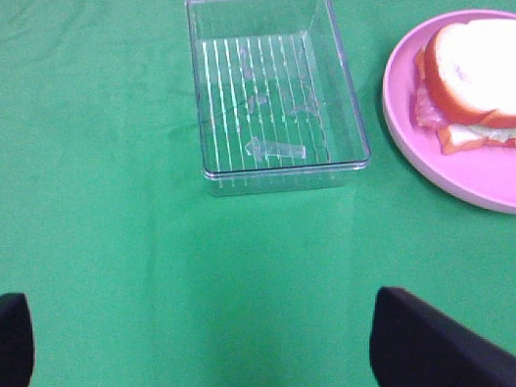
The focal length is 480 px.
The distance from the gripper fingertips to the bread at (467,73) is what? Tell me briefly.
About 0.393 m from the bread at (467,73).
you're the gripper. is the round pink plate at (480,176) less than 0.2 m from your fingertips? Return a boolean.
false
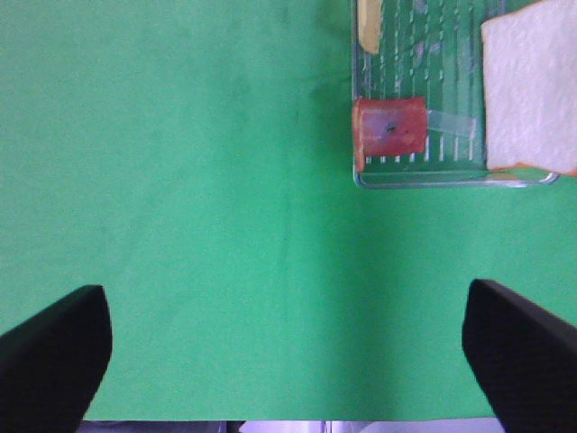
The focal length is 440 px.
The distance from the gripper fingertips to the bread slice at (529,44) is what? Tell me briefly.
About 0.253 m from the bread slice at (529,44).
